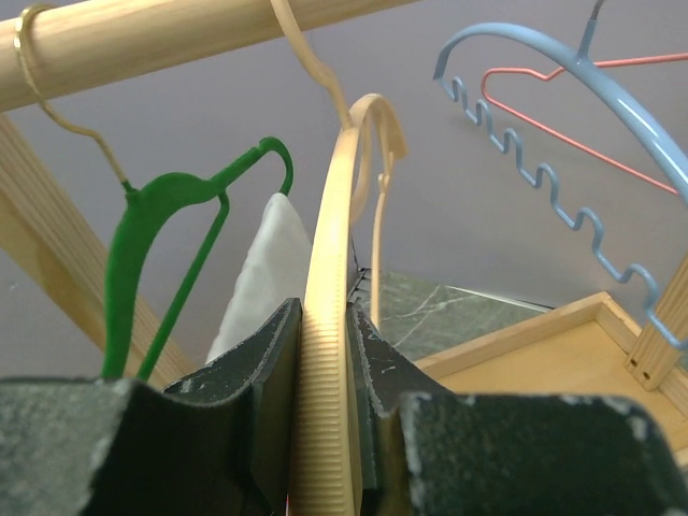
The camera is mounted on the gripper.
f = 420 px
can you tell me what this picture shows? a dark gripper is around a cream-colored hanger on a wooden rack, with green, blue and red hangers nearby and a white cloth hanging on the left.
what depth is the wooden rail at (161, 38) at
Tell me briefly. 15.1 centimeters.
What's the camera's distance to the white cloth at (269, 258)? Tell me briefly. Roughly 34.3 centimeters.
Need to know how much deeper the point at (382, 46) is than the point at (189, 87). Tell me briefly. 12.2 centimeters more distance.
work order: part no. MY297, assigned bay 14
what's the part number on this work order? the part number is MY297.
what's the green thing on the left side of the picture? a green clothes hanger
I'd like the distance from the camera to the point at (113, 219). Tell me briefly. Maybe 34.8 centimeters.
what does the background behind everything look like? it's a plain grey wall.
